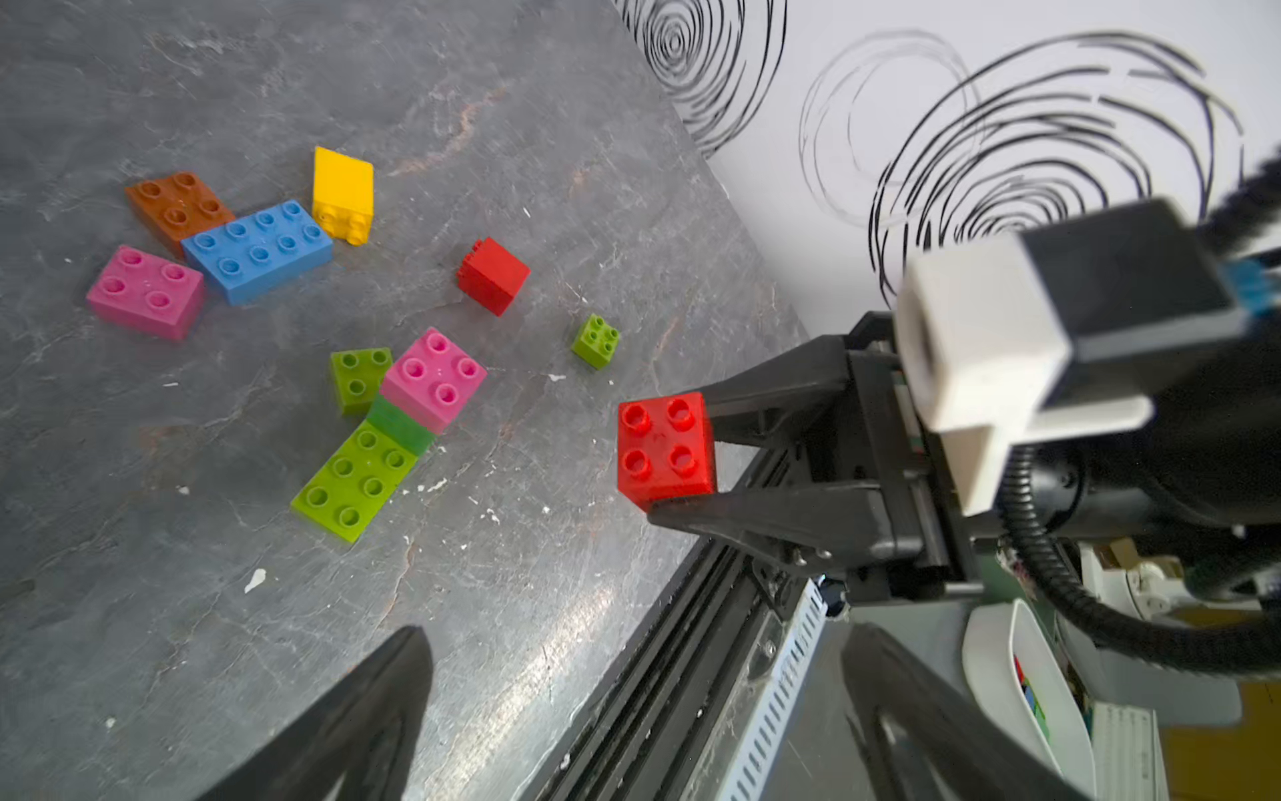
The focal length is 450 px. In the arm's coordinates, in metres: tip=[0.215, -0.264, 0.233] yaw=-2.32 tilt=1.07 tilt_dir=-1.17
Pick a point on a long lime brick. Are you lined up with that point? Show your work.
Long lime brick: pixel (353, 483)
Spot straight below the gripper: (400, 646)
Error right in the image ≈ -0.047 m
Error up in the image ≈ 0.067 m
Image right, in the arm's axes = (cos(yaw), sin(yaw)) = (cos(-2.32), sin(-2.32)) = (-0.681, -0.732)
Image up, in the arm's axes = (-sin(yaw), cos(yaw)) = (0.732, -0.681)
Move = error right * image right + error up * image up = -0.047 * (-0.681, -0.732) + 0.067 * (0.732, -0.681) = (0.081, -0.011) m
Goal = tip + move = (0.215, -0.264) + (0.081, -0.011) = (0.296, -0.275) m
Distance to move = sqrt(0.081^2 + (-0.011)^2) = 0.082 m
Lined up (within 0.02 m)? 0.082 >= 0.02, so no
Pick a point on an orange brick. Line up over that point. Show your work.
Orange brick: pixel (179, 205)
Spot straight below the gripper: (400, 646)
Error right in the image ≈ -0.158 m
Error up in the image ≈ 0.200 m
Image right, in the arm's axes = (cos(yaw), sin(yaw)) = (cos(-2.32), sin(-2.32)) = (-0.681, -0.732)
Image up, in the arm's axes = (-sin(yaw), cos(yaw)) = (0.732, -0.681)
Move = error right * image right + error up * image up = -0.158 * (-0.681, -0.732) + 0.200 * (0.732, -0.681) = (0.254, -0.021) m
Goal = tip + move = (0.215, -0.264) + (0.254, -0.021) = (0.469, -0.285) m
Distance to move = sqrt(0.254^2 + (-0.021)^2) = 0.255 m
Lined up already (within 0.02 m)? 0.255 >= 0.02, so no
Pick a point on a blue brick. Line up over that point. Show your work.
Blue brick: pixel (257, 250)
Spot straight below the gripper: (400, 646)
Error right in the image ≈ -0.120 m
Error up in the image ≈ 0.190 m
Image right, in the arm's axes = (cos(yaw), sin(yaw)) = (cos(-2.32), sin(-2.32)) = (-0.681, -0.732)
Image up, in the arm's axes = (-sin(yaw), cos(yaw)) = (0.732, -0.681)
Move = error right * image right + error up * image up = -0.120 * (-0.681, -0.732) + 0.190 * (0.732, -0.681) = (0.221, -0.042) m
Goal = tip + move = (0.215, -0.264) + (0.221, -0.042) = (0.436, -0.306) m
Distance to move = sqrt(0.221^2 + (-0.042)^2) = 0.225 m
Lined up already (within 0.02 m)? 0.225 >= 0.02, so no
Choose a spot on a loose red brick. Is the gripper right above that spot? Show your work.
Loose red brick: pixel (494, 276)
Spot straight below the gripper: (400, 646)
Error right in the image ≈ 0.008 m
Error up in the image ≈ 0.229 m
Image right, in the arm's axes = (cos(yaw), sin(yaw)) = (cos(-2.32), sin(-2.32)) = (-0.681, -0.732)
Image up, in the arm's axes = (-sin(yaw), cos(yaw)) = (0.732, -0.681)
Move = error right * image right + error up * image up = 0.008 * (-0.681, -0.732) + 0.229 * (0.732, -0.681) = (0.162, -0.162) m
Goal = tip + move = (0.215, -0.264) + (0.162, -0.162) = (0.377, -0.426) m
Distance to move = sqrt(0.162^2 + (-0.162)^2) = 0.229 m
Lined up (within 0.02 m)? 0.229 >= 0.02, so no
